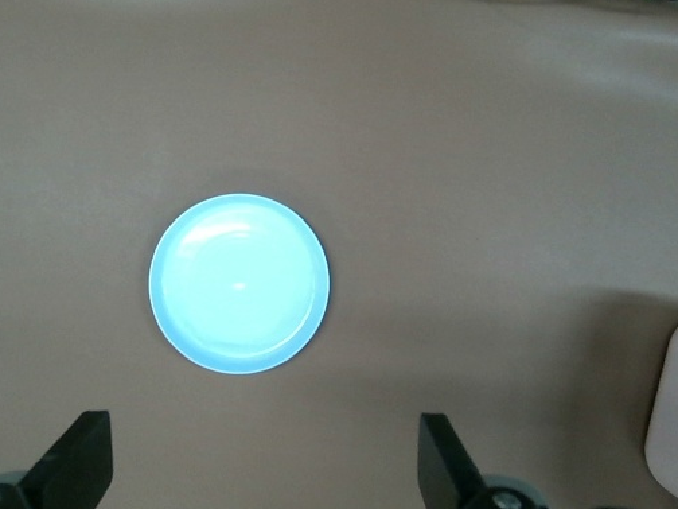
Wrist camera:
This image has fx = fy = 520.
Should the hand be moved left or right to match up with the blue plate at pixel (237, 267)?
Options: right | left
left
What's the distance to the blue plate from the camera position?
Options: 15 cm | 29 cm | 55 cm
55 cm
